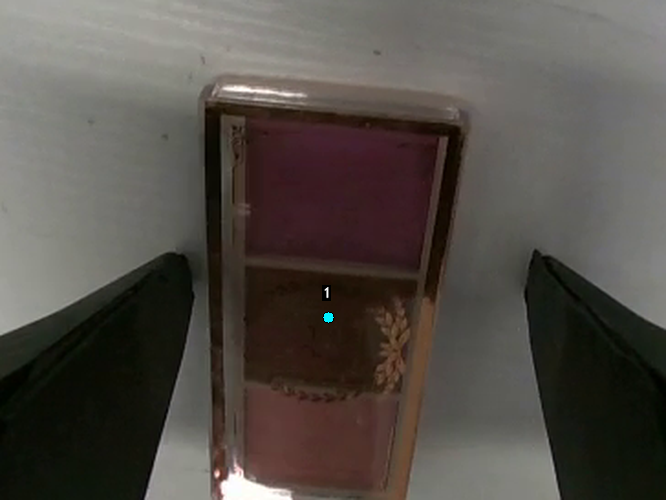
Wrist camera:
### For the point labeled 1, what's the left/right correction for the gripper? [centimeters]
Left by 0.6 centimeters

